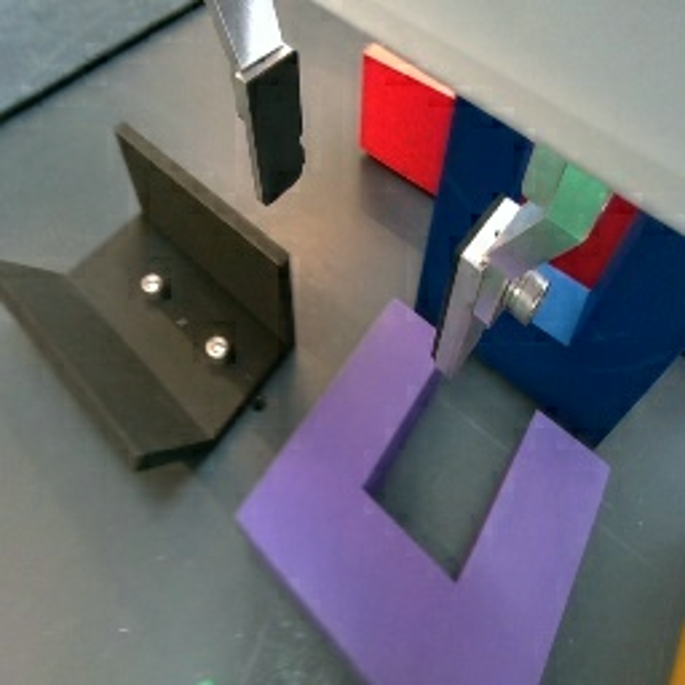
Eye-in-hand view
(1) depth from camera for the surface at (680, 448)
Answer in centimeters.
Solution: Approx. 19 cm
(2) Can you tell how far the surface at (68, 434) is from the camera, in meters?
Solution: Approx. 0.19 m
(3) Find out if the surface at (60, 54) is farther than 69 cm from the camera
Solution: No
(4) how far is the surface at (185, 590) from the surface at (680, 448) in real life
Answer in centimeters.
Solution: Approx. 22 cm
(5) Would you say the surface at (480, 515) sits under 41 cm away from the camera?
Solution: Yes
